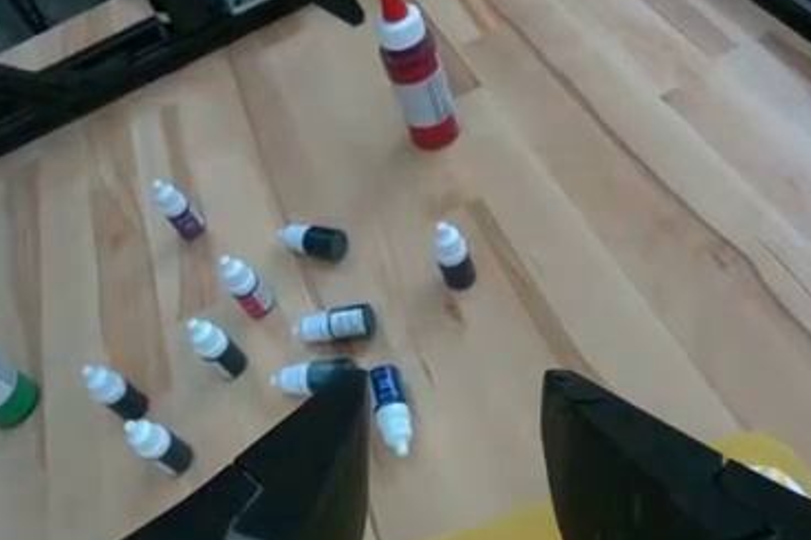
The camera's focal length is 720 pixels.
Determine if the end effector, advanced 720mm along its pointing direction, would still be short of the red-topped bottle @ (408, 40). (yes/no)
No

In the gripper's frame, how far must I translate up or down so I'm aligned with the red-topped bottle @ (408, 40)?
42mm up

